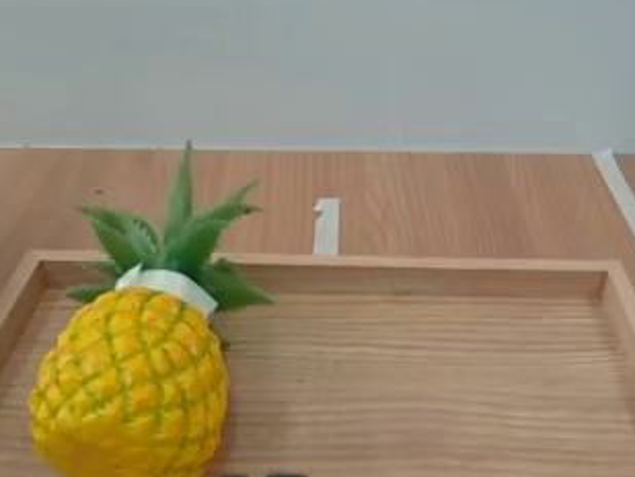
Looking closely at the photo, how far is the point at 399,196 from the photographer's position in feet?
1.443

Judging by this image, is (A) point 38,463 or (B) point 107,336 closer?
(B) point 107,336

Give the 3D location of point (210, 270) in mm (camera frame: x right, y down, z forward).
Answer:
(-38, 12, 289)

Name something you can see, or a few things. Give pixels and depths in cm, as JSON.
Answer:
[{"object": "tray", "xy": [510, 428], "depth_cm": 28.0}, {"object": "pineapple", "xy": [130, 393], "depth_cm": 22.5}]

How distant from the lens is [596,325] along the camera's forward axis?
0.328m

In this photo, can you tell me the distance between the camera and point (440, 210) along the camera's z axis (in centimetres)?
42.6

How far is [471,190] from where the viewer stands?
44.6cm

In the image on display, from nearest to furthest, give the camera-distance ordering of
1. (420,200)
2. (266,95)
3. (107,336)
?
(107,336)
(420,200)
(266,95)

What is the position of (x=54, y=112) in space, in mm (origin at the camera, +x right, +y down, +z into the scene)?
(-157, -75, 488)

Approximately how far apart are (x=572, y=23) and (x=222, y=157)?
0.214 m

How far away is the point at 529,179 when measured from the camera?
45.4 centimetres

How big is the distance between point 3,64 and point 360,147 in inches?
8.38

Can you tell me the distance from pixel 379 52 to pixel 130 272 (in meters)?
0.236

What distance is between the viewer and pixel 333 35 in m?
0.454

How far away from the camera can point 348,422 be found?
0.285 meters

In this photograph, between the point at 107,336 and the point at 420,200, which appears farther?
the point at 420,200

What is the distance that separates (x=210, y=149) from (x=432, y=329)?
0.220 metres

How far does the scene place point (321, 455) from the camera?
0.271 metres
